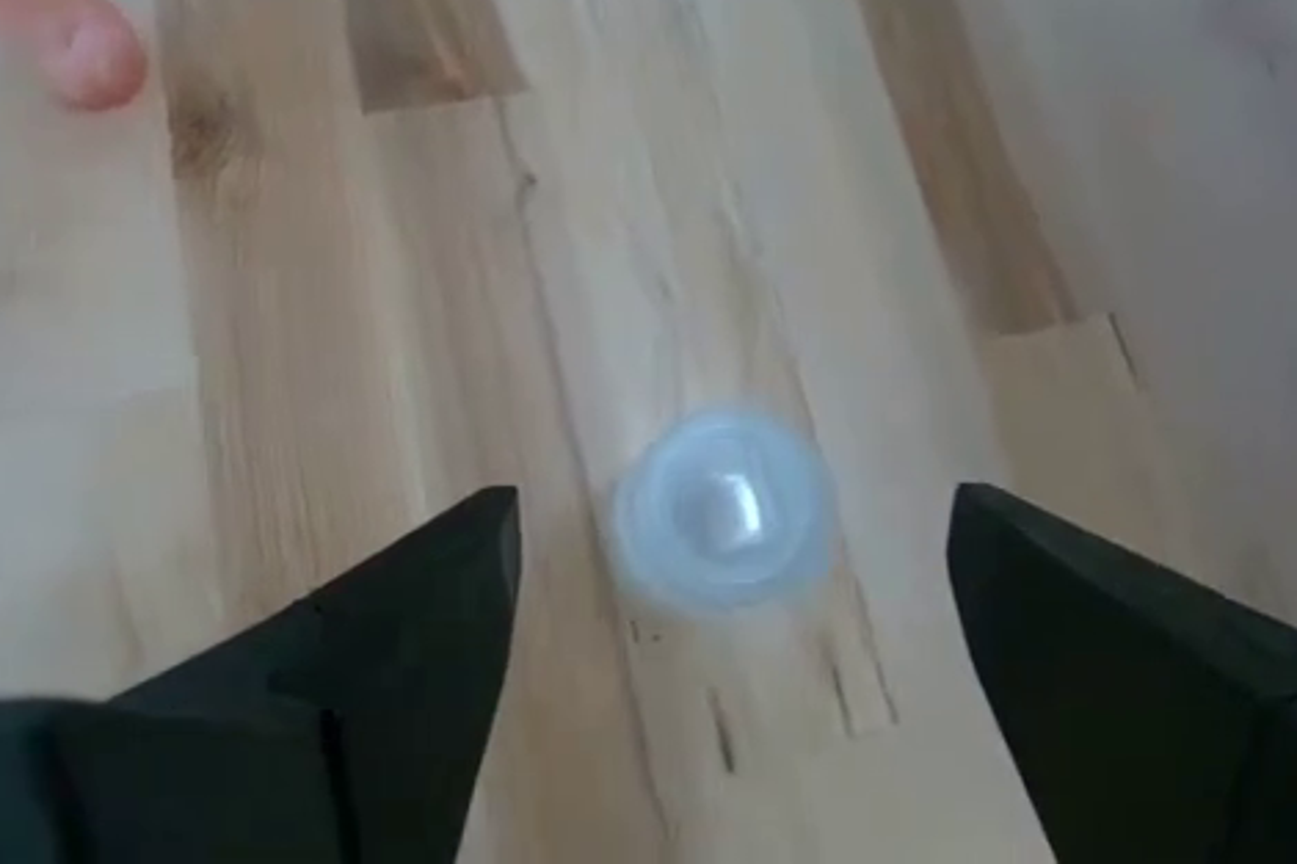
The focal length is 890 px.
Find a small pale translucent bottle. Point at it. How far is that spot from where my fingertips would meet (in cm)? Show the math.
Where the fingertips would meet: pixel (744, 525), depth ≈ 10.9 cm
Small pale translucent bottle: pixel (721, 528), depth ≈ 19.7 cm
Ahead = object depth - fingertip depth = 19.7 - 10.9 = 8.8 cm
Right of the fingertips ≈ 0.4 cm
Down from the fingertips ≈ 1.6 cm
Straight-line distance = sqrt(ahead^2 + right^2 + down^2) = sqrt(8.8^2 + 0.4^2 + 1.6^2) = 9.0 cm
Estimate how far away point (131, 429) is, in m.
0.19
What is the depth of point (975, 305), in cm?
22.0
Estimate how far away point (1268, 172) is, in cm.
24.1
